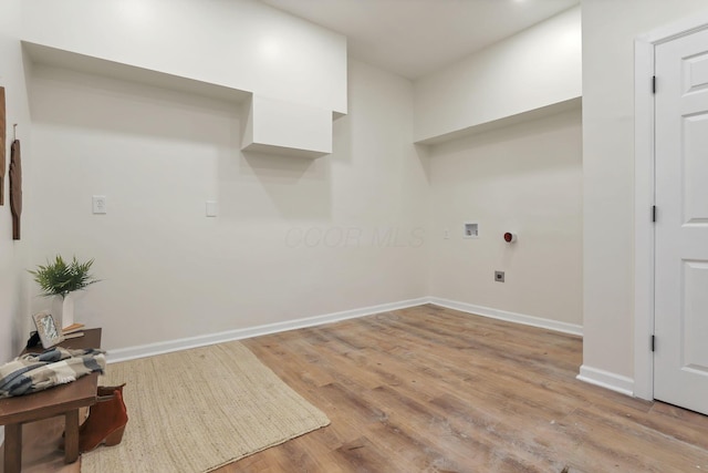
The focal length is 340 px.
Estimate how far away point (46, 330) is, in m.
1.939
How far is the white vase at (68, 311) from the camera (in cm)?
221.7
